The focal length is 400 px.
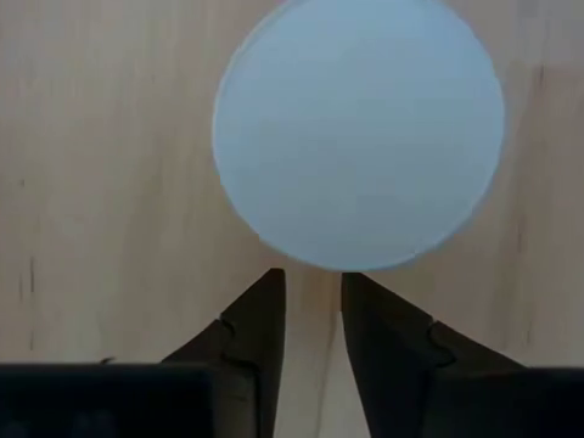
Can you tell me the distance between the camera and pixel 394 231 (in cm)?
6.8

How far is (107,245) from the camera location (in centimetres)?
13.7

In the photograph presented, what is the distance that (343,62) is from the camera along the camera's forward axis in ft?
0.21

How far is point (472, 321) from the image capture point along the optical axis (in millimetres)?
133

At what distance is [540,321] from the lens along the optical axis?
133 millimetres

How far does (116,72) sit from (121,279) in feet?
0.24

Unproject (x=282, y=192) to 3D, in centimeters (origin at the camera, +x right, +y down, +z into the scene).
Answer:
(-0.2, -0.4, 6.7)

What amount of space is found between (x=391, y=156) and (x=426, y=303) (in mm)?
83

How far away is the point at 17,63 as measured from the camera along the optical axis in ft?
0.44

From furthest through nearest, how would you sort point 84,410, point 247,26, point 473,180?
point 247,26 > point 473,180 > point 84,410

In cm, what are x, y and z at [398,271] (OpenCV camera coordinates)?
(3.6, 1.8, 13.3)

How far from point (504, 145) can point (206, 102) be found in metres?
0.10

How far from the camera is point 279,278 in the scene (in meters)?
0.10

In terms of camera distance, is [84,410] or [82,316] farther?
[82,316]

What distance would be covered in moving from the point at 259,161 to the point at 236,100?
11 mm

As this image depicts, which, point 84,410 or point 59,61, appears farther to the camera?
point 59,61

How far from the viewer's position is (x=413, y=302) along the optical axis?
134mm

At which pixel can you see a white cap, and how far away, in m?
(358, 135), 0.066 m
